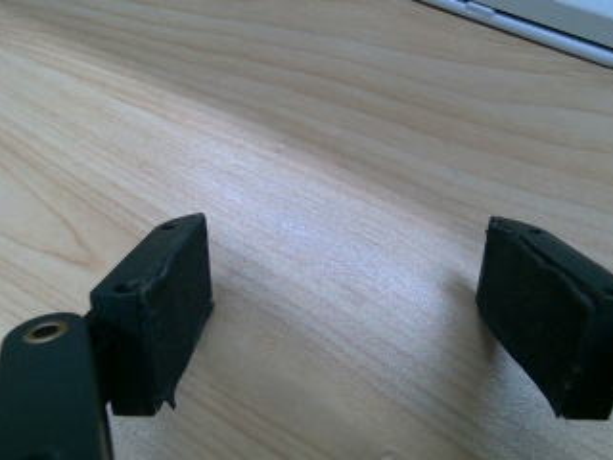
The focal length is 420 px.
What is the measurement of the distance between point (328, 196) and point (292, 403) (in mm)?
56

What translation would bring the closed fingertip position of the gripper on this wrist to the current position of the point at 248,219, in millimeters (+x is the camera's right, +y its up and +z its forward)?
(-26, 12, 4)

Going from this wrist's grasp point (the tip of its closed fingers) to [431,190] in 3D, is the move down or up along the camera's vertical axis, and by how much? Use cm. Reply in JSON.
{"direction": "up", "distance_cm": 2.0}

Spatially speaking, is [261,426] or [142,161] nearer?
[261,426]

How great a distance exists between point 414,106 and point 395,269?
59mm

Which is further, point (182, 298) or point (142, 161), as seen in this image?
point (142, 161)

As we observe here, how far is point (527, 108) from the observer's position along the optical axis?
5.35 inches

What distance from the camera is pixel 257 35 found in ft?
0.50

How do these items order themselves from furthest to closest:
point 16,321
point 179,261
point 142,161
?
point 142,161 → point 16,321 → point 179,261

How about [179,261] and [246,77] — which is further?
[246,77]

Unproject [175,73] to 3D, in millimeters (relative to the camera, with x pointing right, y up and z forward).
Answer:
(-45, 54, 144)

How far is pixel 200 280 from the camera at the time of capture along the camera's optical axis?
0.09m

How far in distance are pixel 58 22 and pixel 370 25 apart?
0.12 metres

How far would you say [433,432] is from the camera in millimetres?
91

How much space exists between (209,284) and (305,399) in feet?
0.11

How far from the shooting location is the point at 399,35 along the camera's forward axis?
0.15 meters

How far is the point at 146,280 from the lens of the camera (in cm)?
6.5

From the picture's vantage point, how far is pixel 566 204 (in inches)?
4.67

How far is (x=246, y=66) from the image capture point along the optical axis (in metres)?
0.14

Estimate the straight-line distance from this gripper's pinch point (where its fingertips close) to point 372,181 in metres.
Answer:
0.03

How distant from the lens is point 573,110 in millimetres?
136

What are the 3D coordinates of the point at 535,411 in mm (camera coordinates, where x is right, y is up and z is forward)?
(52, -41, 93)

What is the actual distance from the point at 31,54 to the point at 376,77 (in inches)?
4.83

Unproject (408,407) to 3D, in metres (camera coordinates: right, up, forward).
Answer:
(0.023, -0.040, 0.093)

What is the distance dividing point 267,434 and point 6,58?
6.10 inches

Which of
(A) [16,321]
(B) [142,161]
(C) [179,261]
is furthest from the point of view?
(B) [142,161]

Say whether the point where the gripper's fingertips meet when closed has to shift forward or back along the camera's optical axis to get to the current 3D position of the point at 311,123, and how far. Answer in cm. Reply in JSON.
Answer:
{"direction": "forward", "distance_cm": 2.1}
